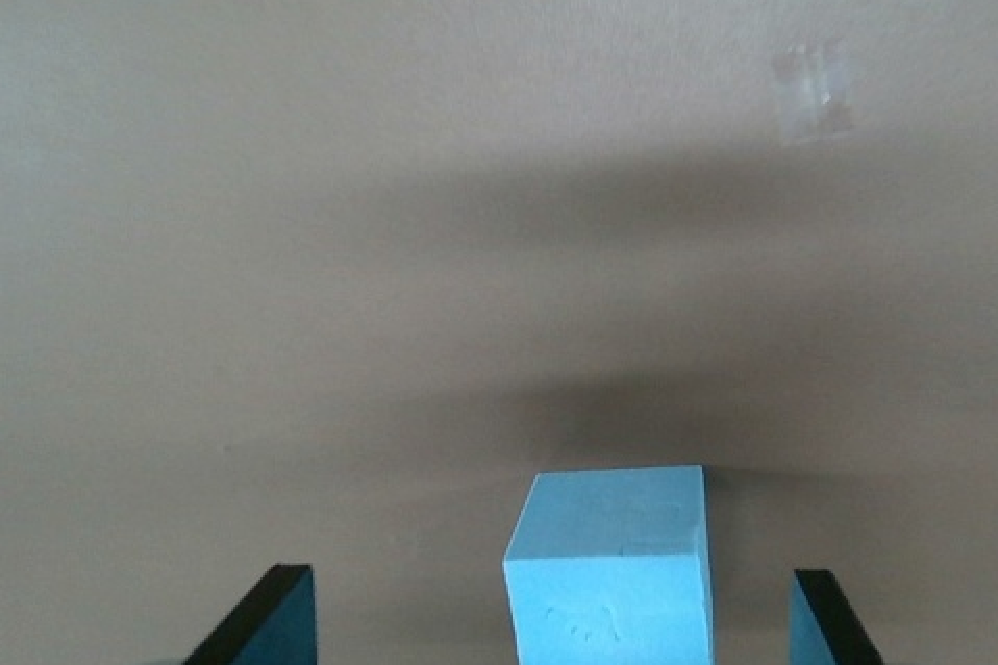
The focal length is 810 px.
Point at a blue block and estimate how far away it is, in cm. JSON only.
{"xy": [607, 568], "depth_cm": 24.3}
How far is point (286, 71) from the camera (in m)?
0.28
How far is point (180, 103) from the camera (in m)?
0.28
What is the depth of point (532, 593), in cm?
24.7
